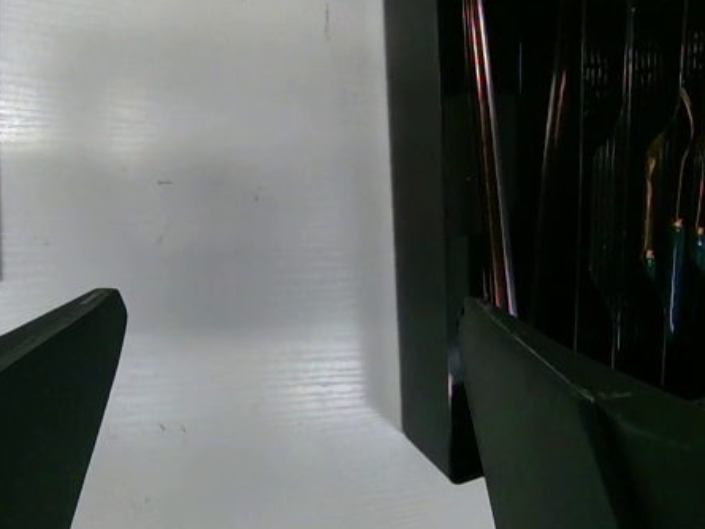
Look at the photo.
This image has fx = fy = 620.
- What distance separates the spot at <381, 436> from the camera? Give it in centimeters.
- Maybe 37.3 centimeters.
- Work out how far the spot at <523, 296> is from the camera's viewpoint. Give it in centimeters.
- It's roughly 38.4 centimeters from the lens.
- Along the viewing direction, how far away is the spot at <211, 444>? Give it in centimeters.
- I'd estimate 32.9 centimeters.
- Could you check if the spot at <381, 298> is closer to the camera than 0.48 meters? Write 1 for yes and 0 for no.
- 1
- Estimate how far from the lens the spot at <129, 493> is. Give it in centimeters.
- Around 31.6 centimeters.
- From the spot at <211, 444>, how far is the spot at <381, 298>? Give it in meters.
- Estimated: 0.120 meters.
